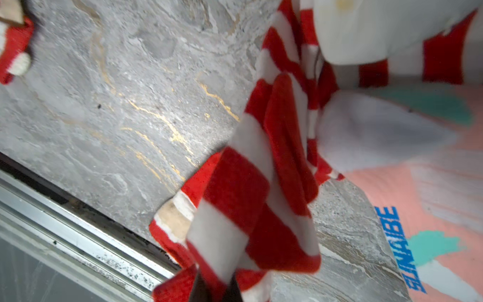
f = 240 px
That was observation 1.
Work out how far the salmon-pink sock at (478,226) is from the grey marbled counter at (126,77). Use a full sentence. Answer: Measured in 3D, the distance from the salmon-pink sock at (478,226) to the grey marbled counter at (126,77) is 23.4 cm.
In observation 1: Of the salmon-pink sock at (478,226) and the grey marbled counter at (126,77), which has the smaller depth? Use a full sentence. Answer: Of the two, the salmon-pink sock at (478,226) and the grey marbled counter at (126,77), the one nearest the camera is the salmon-pink sock.
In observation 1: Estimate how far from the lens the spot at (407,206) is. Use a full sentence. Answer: In camera coordinates, the spot at (407,206) has a depth of 14.9 cm.
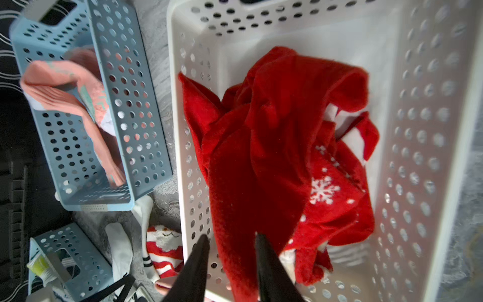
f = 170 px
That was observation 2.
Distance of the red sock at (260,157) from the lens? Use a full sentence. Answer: From the lens, the red sock at (260,157) is about 12.8 cm away.
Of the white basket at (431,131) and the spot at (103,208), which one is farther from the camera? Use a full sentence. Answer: In this photo, of the spot at (103,208) and the white basket at (431,131), the more distant one is the spot at (103,208).
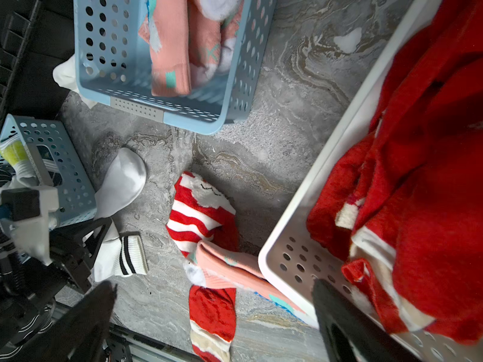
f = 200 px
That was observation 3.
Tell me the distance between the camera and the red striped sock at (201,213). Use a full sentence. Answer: The camera is separated from the red striped sock at (201,213) by 24.7 cm.
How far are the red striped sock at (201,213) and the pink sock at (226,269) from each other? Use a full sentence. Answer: The distance separating the red striped sock at (201,213) and the pink sock at (226,269) is roughly 7.4 cm.
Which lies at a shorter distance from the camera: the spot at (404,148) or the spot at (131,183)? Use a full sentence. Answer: Of the spot at (404,148) and the spot at (131,183), the camera is closer to the spot at (404,148).
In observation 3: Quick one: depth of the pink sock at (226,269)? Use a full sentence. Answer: The pink sock at (226,269) has a depth from the camera of 19.9 cm.
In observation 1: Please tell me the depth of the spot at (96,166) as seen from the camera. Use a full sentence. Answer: Judging by eye, the spot at (96,166) is 21.6 cm from the camera.
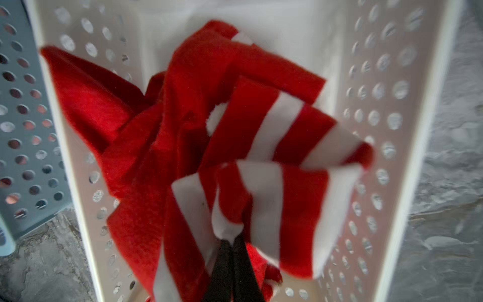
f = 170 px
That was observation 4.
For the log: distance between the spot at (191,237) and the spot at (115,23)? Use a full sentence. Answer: The straight-line distance between the spot at (191,237) and the spot at (115,23) is 17.2 cm.
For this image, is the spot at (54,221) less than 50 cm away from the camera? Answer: Yes.
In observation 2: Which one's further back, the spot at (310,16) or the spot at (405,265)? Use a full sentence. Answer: Of the spot at (310,16) and the spot at (405,265), the more distant from the viewpoint is the spot at (310,16).
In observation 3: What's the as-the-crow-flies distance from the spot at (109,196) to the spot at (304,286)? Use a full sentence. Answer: From the spot at (109,196) to the spot at (304,286) it is 36.6 cm.
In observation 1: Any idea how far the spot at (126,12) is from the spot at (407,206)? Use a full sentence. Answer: The straight-line distance between the spot at (126,12) and the spot at (407,206) is 21.9 cm.
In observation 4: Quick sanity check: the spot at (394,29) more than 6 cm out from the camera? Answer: Yes.
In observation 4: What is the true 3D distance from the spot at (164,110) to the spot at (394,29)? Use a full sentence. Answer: Measured in 3D, the distance from the spot at (164,110) to the spot at (394,29) is 13.1 cm.
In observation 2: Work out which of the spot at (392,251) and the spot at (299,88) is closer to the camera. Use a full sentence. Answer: Measured from the camera, the closer of the spot at (392,251) and the spot at (299,88) is the spot at (299,88).
